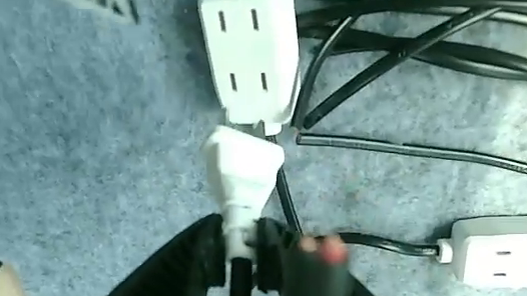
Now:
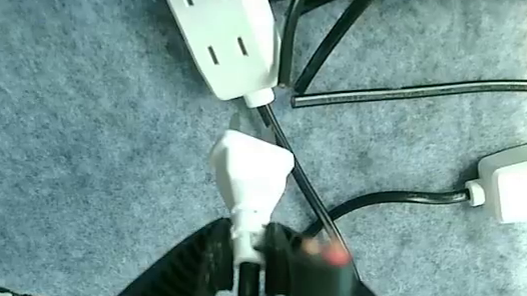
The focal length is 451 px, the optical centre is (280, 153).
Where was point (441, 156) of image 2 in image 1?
[421, 211]
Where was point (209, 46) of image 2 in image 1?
[231, 73]
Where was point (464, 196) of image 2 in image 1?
[433, 252]
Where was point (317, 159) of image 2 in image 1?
[306, 190]
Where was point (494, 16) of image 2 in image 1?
[502, 96]
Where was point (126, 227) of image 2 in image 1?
[109, 216]
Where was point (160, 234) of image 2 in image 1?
[140, 229]
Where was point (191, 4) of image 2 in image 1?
[224, 29]
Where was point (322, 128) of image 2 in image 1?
[318, 163]
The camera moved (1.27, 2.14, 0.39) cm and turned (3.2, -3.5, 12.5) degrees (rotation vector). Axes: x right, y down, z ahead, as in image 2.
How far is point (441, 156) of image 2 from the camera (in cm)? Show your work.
In image 1: (421, 211)
Lens distortion: small
Corrected for the turn = (421, 211) rotated by (-3.2, 3.5, -12.5) degrees = (465, 202)
Shift in y = 202 - 156 = 46 px
Pixels from centre = 202 - 153 = 49 px
Depth = (focal length * move down - pixels from centre * move ahead) / shift = (451 * 2.14 - 49 * 0.39) / 46 = (965.14 - 19.11) / 46 = 946.03 / 46 = 20.6 cm
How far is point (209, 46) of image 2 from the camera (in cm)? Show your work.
In image 1: (231, 73)
Lens distortion: small
Corrected for the turn = (231, 73) rotated by (-3.2, 3.5, -12.5) degrees = (246, 108)
Shift in y = 108 - 46 = 62 px
Pixels from centre = 108 - 153 = -45 px
Depth = (focal length * move down - pixels from centre * move ahead) / shift = (451 * 2.14 - (-45) * 0.39) / 62 = (965.14 - (-17.55)) / 62 = 982.69 / 62 = 15.8 cm
